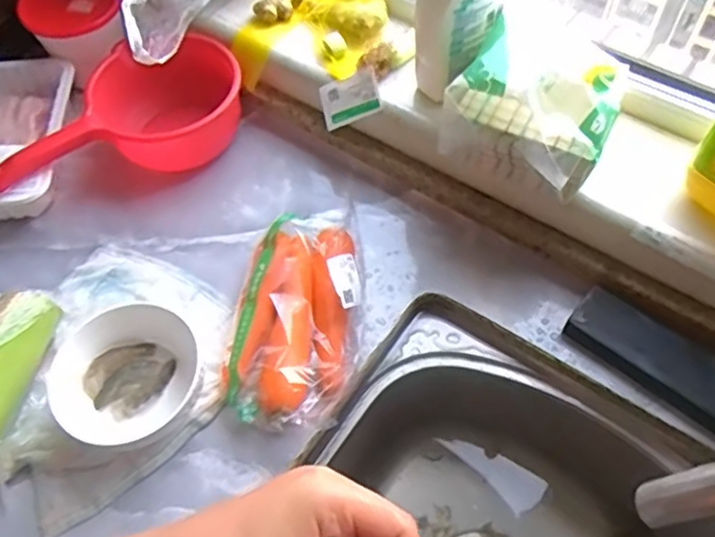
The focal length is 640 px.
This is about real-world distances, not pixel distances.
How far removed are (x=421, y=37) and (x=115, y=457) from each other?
0.48 meters

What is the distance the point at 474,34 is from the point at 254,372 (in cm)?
38.5

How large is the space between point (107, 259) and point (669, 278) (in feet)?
1.86

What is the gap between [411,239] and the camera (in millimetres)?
720

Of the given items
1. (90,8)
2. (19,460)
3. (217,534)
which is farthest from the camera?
(90,8)

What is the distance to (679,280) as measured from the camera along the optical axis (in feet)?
1.92

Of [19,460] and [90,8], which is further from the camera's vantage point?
[90,8]

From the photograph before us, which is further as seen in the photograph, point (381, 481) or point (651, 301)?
point (381, 481)

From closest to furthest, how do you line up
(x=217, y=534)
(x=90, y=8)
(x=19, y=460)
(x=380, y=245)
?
(x=217, y=534) < (x=19, y=460) < (x=380, y=245) < (x=90, y=8)

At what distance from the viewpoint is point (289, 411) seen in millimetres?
571

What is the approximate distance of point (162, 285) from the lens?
0.69 meters

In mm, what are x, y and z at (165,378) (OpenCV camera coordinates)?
(-184, 105, 623)

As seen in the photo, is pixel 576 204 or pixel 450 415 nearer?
pixel 576 204

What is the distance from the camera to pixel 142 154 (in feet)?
2.36

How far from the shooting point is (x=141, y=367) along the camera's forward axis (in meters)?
0.62

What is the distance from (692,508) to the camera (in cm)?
31.1

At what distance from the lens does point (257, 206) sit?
0.74 m

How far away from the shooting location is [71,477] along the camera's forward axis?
584 mm

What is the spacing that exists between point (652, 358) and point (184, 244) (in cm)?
49.5

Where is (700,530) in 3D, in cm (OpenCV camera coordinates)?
(35.4, 27.0, 66.2)

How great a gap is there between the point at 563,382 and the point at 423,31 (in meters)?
0.37

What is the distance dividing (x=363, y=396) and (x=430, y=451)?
0.528 ft

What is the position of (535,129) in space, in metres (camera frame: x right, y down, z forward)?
(0.160, -0.125, 0.571)
